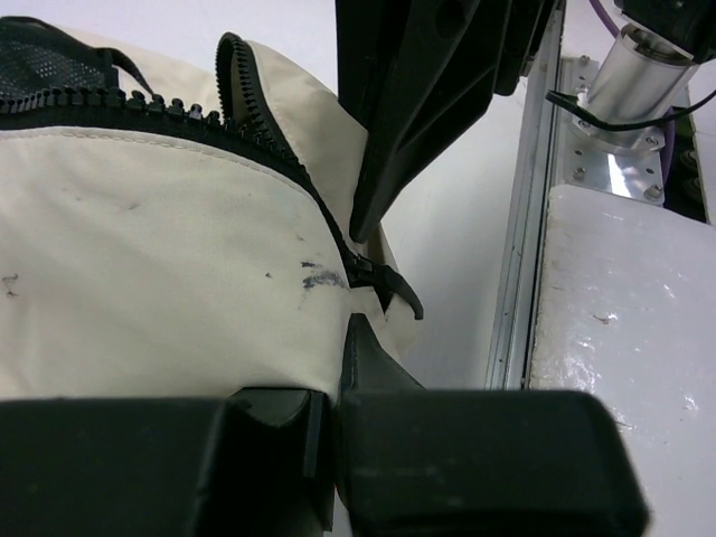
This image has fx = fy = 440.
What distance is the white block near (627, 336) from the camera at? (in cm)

27.7 cm

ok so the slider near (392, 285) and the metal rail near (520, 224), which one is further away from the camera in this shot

the metal rail

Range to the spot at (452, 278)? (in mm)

300 mm

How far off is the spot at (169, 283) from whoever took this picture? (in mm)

82 mm

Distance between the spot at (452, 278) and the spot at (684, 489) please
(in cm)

17.0 cm

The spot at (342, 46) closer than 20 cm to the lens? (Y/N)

Y

